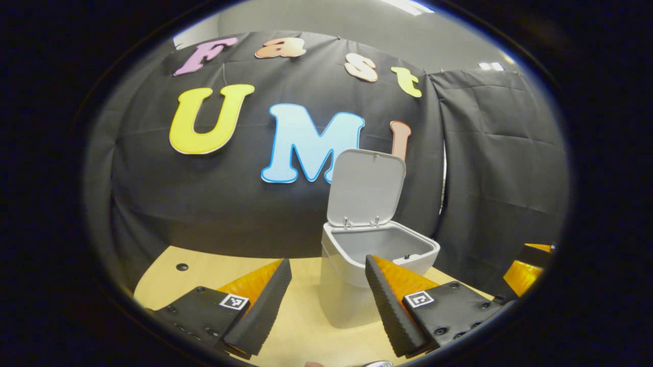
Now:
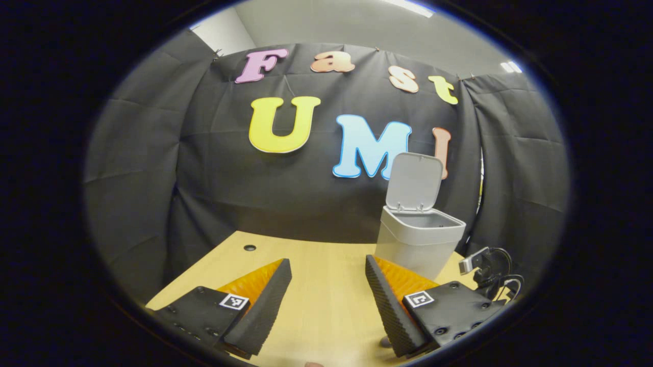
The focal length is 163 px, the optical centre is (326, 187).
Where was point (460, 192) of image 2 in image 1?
[421, 193]
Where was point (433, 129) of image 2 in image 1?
[391, 123]
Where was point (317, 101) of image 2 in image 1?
[250, 89]
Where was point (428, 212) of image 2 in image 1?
[386, 226]
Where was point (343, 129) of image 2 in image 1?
[276, 122]
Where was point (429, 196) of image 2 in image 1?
[386, 205]
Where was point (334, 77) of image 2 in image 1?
[278, 63]
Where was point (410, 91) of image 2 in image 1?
[368, 80]
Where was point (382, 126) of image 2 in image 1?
[328, 117]
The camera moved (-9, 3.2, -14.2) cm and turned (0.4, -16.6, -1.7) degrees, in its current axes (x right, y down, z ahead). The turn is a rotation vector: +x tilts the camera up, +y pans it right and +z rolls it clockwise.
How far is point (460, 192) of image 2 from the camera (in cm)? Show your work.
Same point in image 1: (421, 193)
Lens distortion: too large to triangulate
Estimated depth ≈ 81.6 cm
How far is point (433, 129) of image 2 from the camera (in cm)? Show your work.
Same point in image 1: (391, 123)
Lens distortion: too large to triangulate
Estimated depth ≈ 72.7 cm
